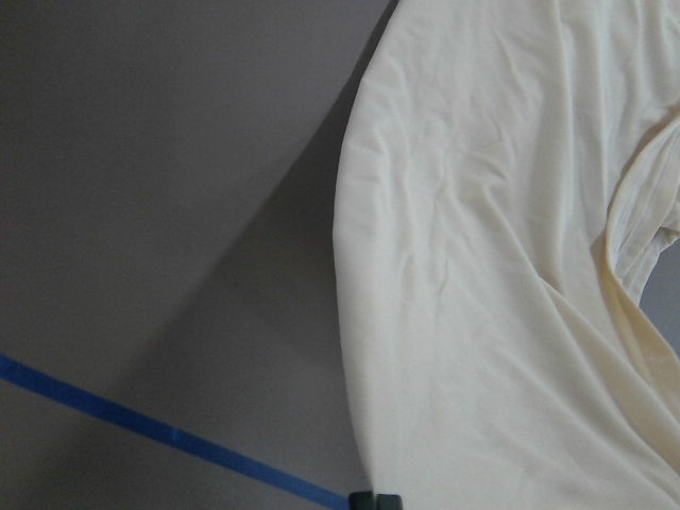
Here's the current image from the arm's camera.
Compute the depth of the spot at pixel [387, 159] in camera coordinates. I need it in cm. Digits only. 28
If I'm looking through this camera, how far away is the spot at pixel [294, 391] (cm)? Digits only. 30
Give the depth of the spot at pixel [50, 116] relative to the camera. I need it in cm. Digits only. 23
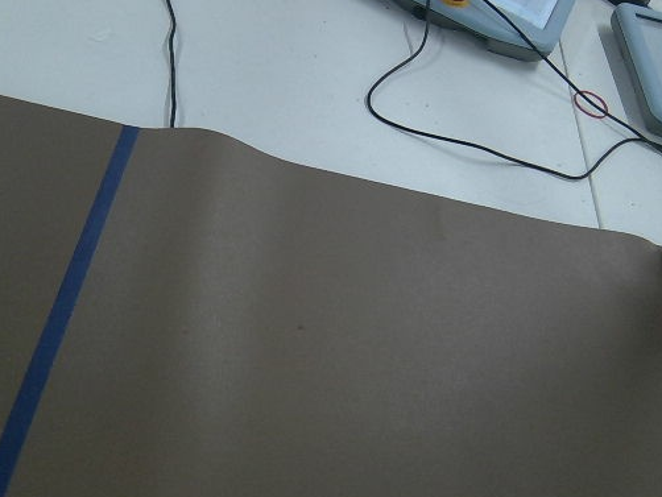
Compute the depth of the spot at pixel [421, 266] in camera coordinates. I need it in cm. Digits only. 37
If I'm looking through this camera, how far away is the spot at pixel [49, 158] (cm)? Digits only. 35
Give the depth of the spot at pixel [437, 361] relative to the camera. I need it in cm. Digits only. 34
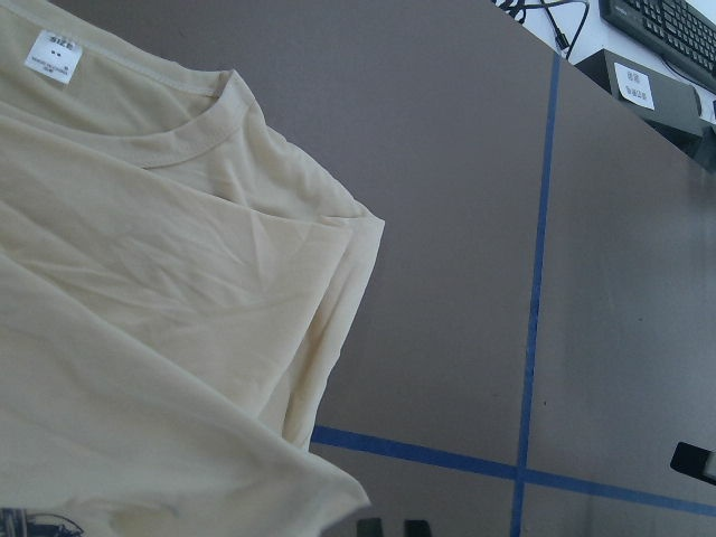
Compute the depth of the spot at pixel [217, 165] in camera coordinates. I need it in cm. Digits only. 30
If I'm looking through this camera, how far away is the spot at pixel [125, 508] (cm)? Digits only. 24
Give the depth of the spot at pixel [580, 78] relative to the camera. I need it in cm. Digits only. 54
